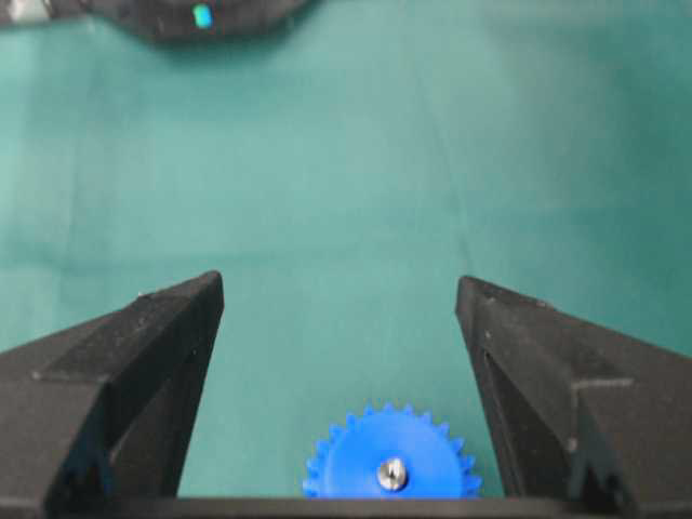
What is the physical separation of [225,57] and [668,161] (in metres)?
0.317

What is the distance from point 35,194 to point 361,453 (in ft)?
0.933

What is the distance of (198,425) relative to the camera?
365mm

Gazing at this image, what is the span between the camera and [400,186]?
45.0 cm

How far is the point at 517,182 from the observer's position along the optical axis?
0.449 metres

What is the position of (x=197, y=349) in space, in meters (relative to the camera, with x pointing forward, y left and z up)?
(0.136, 0.028, -0.015)

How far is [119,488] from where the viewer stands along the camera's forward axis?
0.114m

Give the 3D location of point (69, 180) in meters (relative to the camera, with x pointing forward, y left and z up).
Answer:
(0.458, 0.177, 0.058)

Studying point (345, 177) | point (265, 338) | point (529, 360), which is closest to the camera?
point (529, 360)

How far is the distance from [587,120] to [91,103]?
1.132ft

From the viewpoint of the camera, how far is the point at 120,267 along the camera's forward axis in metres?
0.420

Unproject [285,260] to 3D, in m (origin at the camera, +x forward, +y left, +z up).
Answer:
(0.422, 0.033, 0.006)

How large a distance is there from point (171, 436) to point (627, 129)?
43.1 centimetres

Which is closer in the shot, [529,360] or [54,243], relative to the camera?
[529,360]

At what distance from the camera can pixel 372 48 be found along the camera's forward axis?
0.524 m

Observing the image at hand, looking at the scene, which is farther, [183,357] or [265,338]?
[265,338]

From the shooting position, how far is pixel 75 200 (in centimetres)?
44.9

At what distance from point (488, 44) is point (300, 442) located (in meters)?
0.330

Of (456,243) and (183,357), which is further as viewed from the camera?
(456,243)

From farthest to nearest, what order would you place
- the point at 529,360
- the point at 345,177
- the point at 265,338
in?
the point at 345,177, the point at 265,338, the point at 529,360

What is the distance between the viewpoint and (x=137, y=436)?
0.122 metres

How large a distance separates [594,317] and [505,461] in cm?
29.1

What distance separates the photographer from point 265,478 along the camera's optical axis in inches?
13.69
